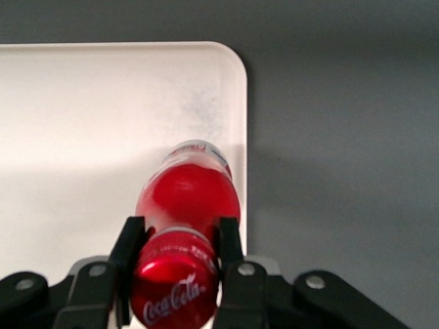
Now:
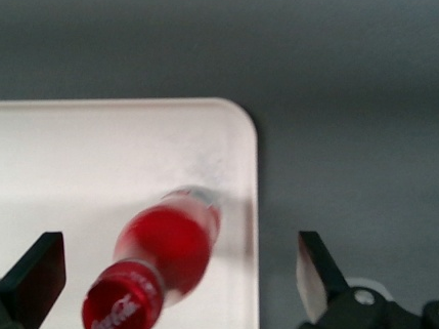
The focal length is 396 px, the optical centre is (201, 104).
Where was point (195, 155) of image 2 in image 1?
[191, 93]
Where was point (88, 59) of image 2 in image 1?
[90, 5]
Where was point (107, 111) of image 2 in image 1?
[109, 53]
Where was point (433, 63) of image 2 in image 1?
[411, 10]
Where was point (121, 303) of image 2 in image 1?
moved
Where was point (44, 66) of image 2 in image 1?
[48, 10]
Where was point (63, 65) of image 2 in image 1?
[67, 9]
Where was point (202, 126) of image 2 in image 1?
[197, 67]
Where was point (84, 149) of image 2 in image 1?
[88, 88]
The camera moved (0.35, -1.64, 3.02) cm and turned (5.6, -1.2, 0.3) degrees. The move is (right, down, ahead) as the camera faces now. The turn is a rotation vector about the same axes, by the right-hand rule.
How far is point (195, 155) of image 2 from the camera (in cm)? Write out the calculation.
Same point in image 1: (191, 93)
Lens distortion: small
Without the rotation = (191, 93) rotated by (-5.6, 1.2, -0.3) degrees = (199, 132)
Disparity in y = 132 - 155 = -23 px
Pixels from centre = 132 - 104 = 28 px
Depth = (focal length × move down - pixels from centre × move ahead) / disparity = (396 × (-1.64) - 28 × 3.02) / (-23) = (-649.44 - 84.56) / (-23) = -734 / (-23) = 31.9 cm
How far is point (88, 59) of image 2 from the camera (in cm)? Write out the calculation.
Same point in image 1: (90, 5)
Lens distortion: small
Without the rotation = (90, 5) rotated by (-5.6, 1.2, -0.3) degrees = (101, 46)
Disparity in x = 101 - 88 = 13 px
Pixels from centre = 101 - 201 = -100 px
Depth = (focal length × move right - pixels from centre × move ahead) / disparity = (396 × 0.35 - (-100) × 3.02) / 13 = (138.6 - (-302)) / 13 = 440.6 / 13 = 33.9 cm
